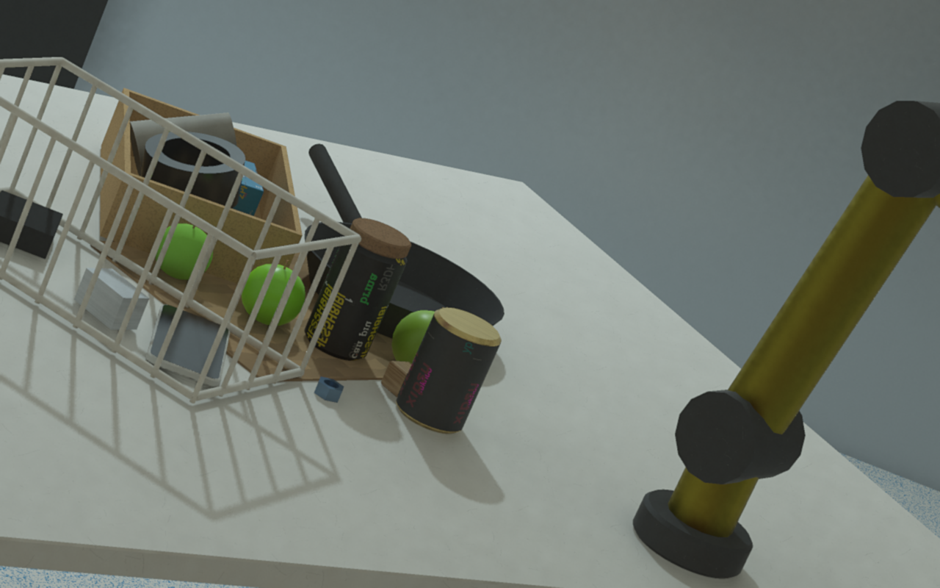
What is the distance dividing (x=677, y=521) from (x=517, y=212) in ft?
3.219

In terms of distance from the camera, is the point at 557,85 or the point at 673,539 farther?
the point at 557,85

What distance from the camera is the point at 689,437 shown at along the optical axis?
276.8 centimetres

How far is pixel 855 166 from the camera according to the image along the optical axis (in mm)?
5710

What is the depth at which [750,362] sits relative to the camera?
2751mm

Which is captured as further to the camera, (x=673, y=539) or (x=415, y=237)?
(x=415, y=237)

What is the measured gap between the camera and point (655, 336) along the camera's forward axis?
11.300ft

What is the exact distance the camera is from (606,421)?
308.5 cm

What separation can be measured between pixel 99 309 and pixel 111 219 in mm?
233

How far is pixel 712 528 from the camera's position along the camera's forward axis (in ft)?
9.145

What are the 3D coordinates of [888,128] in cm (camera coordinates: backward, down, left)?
(-263.5, -15.5, -39.3)

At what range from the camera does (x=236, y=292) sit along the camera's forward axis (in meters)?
2.612

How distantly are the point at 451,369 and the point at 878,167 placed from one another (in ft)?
1.576

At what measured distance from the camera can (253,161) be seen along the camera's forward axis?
10.701ft

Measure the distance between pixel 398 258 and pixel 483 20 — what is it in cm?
276.2

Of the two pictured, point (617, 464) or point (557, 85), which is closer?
point (617, 464)

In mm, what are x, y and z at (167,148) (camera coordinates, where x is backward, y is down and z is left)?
(-3052, -158, 328)
